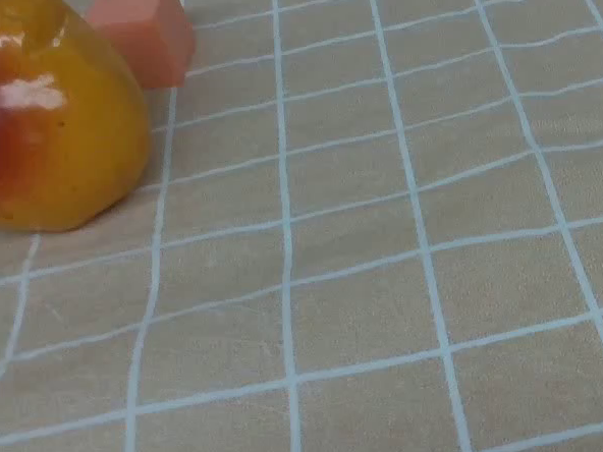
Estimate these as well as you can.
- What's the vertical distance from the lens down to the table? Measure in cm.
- 21.4 cm
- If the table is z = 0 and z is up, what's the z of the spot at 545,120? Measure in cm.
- 0.0 cm
